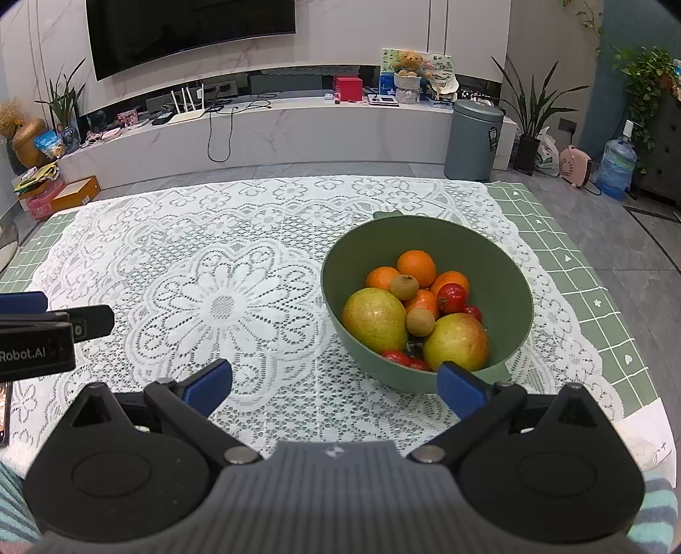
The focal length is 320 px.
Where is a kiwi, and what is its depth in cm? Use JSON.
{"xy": [403, 285], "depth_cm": 29.8}
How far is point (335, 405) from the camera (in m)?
0.277
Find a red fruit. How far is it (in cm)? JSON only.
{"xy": [452, 297], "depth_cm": 29.0}
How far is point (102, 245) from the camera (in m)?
0.459
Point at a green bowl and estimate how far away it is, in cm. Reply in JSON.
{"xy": [500, 291], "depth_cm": 30.2}
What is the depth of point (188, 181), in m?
1.502
